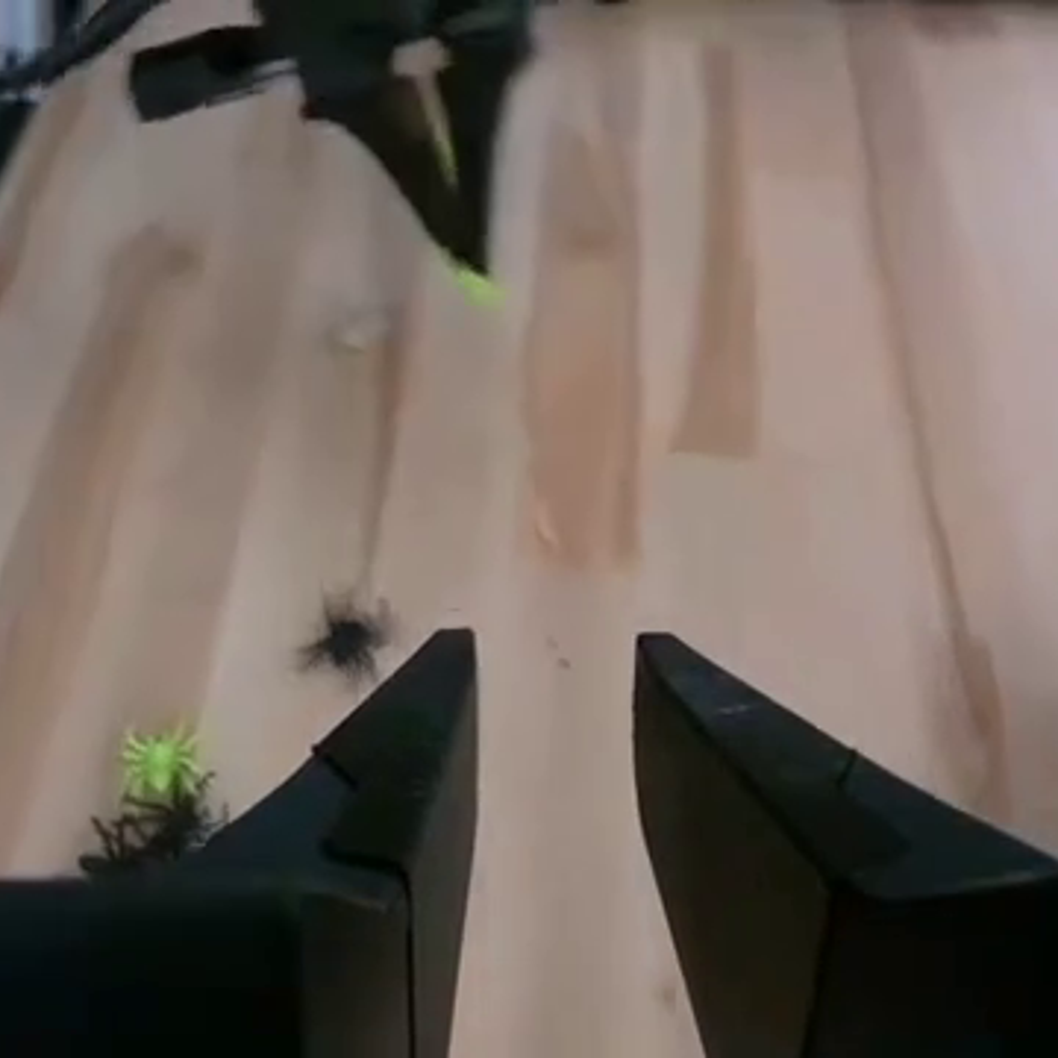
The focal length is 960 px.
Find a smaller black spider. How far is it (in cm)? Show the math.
Location: (354, 630)
Edge pixels: (338, 669), (358, 598)
Apparent size = √((358 - 338)² + (669 - 598)²) = 74 px
Real size ≈ 2.4 cm
Distance from the camera = focal length × real size / apparent size = 960 × 2.4 / 74 = 31.1 cm
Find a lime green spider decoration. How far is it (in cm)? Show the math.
Location: (166, 774)
Edge pixels: (125, 766), (198, 762)
Apparent size = √((198 - 125)² + (766 - 762)²) = 73 px
Real size ≈ 2.1 cm
Distance from the camera = focal length × real size / apparent size = 960 × 2.1 / 73 = 27.6 cm
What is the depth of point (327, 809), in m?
0.07
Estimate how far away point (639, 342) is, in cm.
36.1
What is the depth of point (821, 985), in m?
0.06
